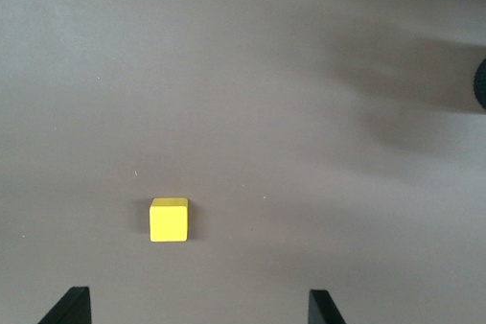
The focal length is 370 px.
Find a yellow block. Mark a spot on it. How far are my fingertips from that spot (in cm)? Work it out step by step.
Where the fingertips would meet: at (203, 298), depth: about 16.4 cm
Yellow block: at (169, 219), depth: about 50.2 cm
Ahead = object depth - fingertip depth = 50.2 - 16.4 = 33.8 cm
Right of the fingertips: about -6.8 cm
Down from the fingertips: about 1.7 cm
Distance = sqrt(ahead^2 + right^2 + down^2) = sqrt(33.8^2 + (-6.8)^2 + 1.7^2) = 34.5 cm
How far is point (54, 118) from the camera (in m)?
0.52
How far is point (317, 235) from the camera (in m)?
0.57
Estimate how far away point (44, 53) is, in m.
0.51
